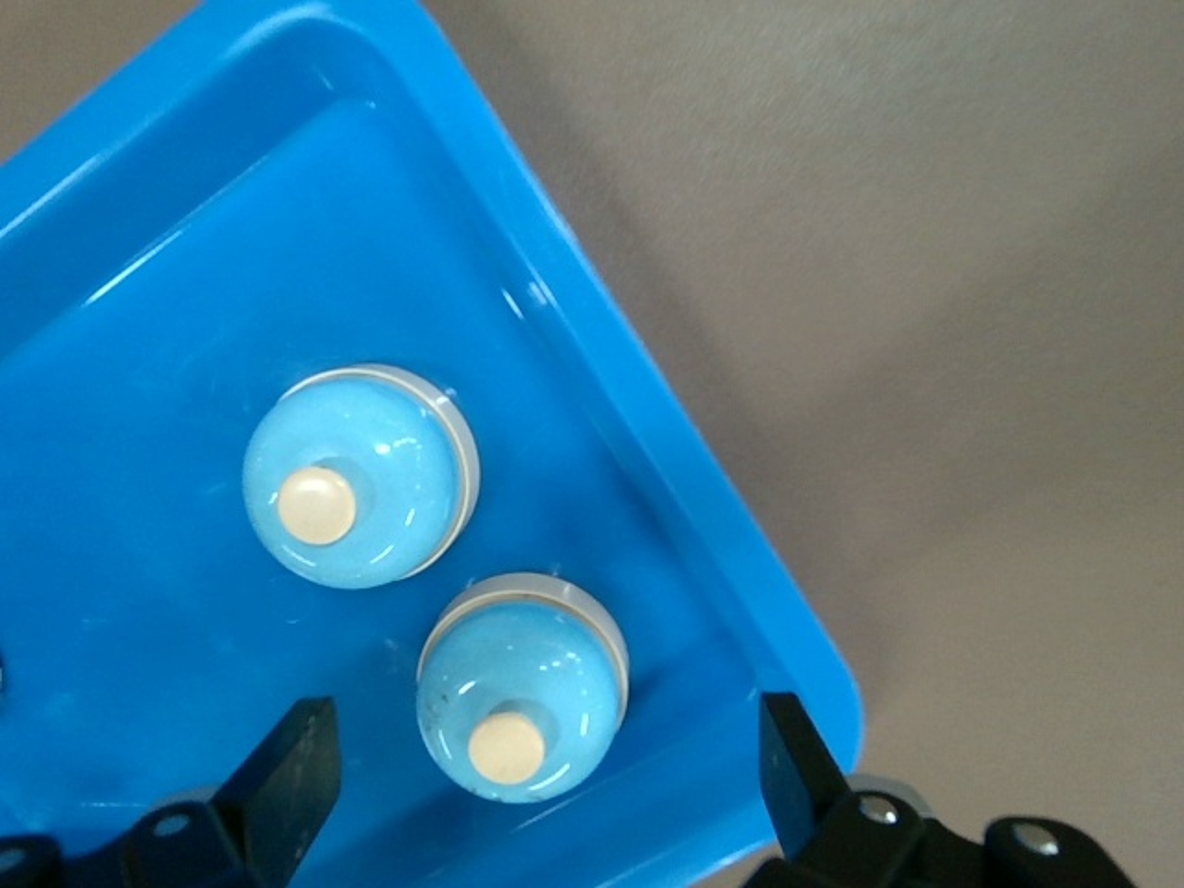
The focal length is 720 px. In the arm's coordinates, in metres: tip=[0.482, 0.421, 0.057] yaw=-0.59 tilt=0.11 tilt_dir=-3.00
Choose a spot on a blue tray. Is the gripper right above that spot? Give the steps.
Blue tray: at (293, 195)
Going straight down, the gripper lands at: (565, 641)
Offset right in the picture ≈ -0.080 m
Offset up in the picture ≈ 0.122 m
Picture right, in the arm's axes = (cos(yaw), sin(yaw)) = (cos(-0.59), sin(-0.59)) = (0.831, -0.556)
Picture up, in the arm's axes = (-sin(yaw), cos(yaw)) = (0.556, 0.831)
Move = offset right × picture right + offset up × picture up = -0.080 × (0.831, -0.556) + 0.122 × (0.556, 0.831) = (0.001, 0.146) m
Target = tip + move = (0.482, 0.421) + (0.001, 0.146) = (0.483, 0.567) m
Distance to move = √(0.001² + 0.146²) = 0.146 m
Lined up (within 0.02 m)? 0.146 ≥ 0.02, so no
